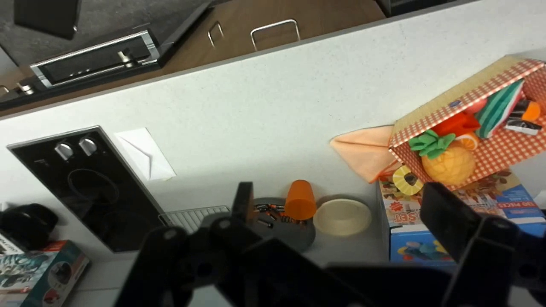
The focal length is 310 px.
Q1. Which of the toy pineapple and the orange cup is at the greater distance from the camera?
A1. orange cup

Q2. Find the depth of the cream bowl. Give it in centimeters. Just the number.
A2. 87.5

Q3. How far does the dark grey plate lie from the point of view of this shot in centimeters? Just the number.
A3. 94.9

